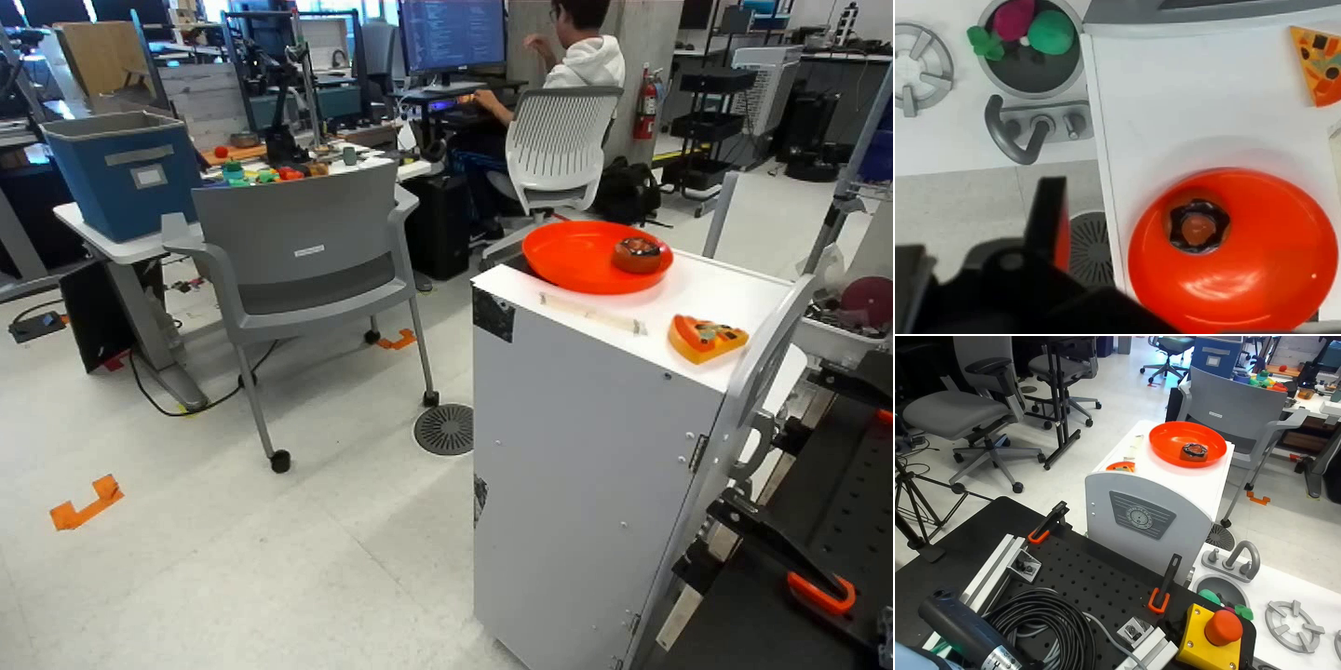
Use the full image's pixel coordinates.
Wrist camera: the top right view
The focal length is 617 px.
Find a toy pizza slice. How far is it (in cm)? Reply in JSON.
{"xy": [1334, 67], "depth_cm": 48.3}
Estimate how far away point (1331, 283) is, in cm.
53.8
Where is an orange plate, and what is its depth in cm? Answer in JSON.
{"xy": [1262, 265], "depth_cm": 56.8}
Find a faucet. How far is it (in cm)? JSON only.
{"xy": [1031, 127], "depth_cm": 92.8}
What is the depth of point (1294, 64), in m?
0.495
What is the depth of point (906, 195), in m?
1.524
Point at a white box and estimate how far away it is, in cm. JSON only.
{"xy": [1196, 107], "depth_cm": 51.7}
